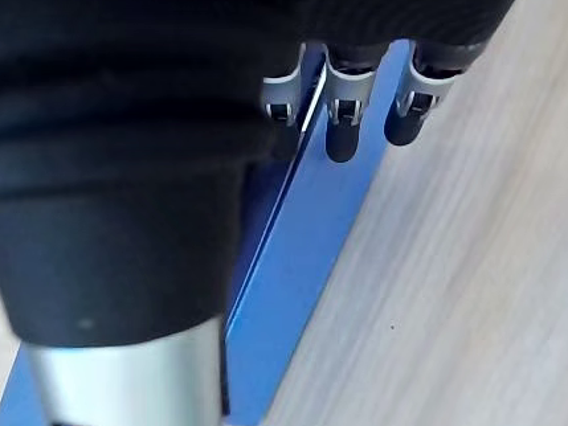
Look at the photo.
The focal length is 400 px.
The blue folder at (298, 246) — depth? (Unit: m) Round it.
0.20m
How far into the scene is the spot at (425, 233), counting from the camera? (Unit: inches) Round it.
7in
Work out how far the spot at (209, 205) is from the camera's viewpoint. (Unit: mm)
48mm
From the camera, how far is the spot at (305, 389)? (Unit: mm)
211mm
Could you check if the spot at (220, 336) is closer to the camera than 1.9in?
no
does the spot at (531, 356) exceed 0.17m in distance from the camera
no
